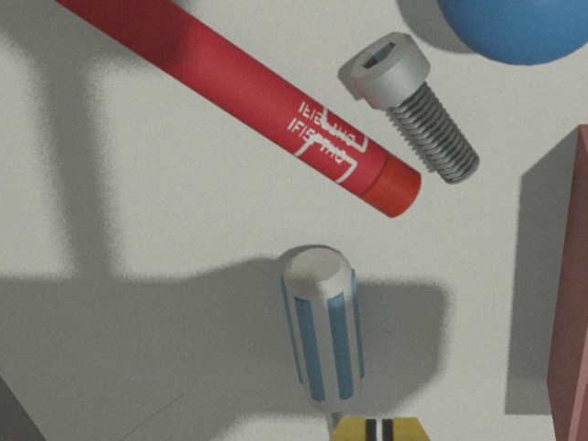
**Question:** How far from the camera would you say the screwdriver located at <324, 329> is? Use a full sentence.
**Answer:** The z-distance from the camera to the screwdriver located at <324, 329> is 0.227 m.

**Question:** Check whether the end effector's approach axis comes within 0.019 m of the screwdriver located at <324, 329>. Write 1 for yes and 0 for no.
**Answer:** 0

**Question:** Please say if the marker located at <255, 97> is on the left or right of the tool. Use a full sentence.
**Answer:** To bring the tool in line with the marker located at <255, 97>, nudge it left.

